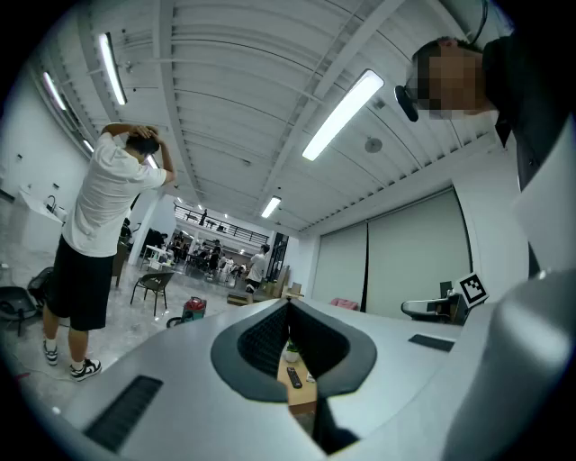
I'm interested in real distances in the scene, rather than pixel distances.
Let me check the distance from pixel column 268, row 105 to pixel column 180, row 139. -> 175 cm.
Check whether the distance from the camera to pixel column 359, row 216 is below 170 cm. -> No.
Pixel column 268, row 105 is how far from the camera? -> 132 cm.
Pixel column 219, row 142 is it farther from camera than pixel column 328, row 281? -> No.
